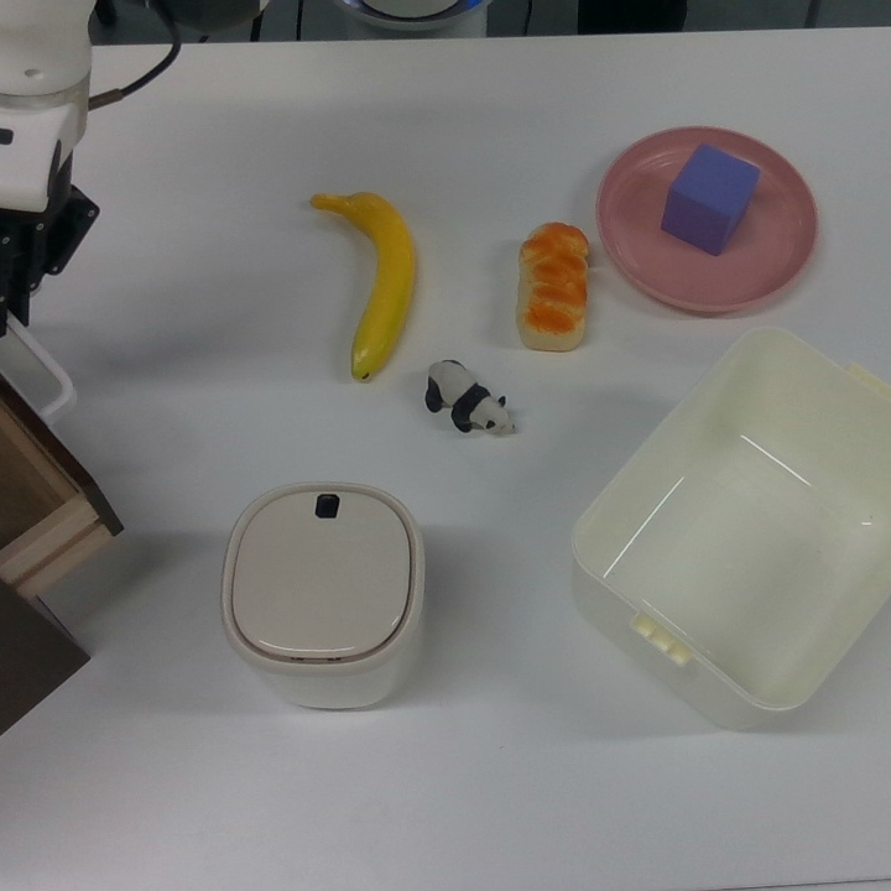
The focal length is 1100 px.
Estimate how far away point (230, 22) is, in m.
0.651
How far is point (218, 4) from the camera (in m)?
0.629
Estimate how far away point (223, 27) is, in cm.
65.5
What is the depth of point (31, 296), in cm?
77.6
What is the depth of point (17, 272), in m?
0.755
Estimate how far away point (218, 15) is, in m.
0.639
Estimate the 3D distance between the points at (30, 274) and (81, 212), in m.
0.054
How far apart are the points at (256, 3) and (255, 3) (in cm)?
0.1
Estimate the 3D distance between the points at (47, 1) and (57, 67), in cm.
4.4
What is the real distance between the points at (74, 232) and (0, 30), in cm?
20.8
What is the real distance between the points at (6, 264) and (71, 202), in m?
0.062
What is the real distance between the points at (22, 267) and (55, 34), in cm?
21.4
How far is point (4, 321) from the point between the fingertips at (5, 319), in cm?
1.9
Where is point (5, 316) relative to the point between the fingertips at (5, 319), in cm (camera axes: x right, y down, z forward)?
1.0, 0.0, -2.2
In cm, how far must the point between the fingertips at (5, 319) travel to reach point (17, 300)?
2.5
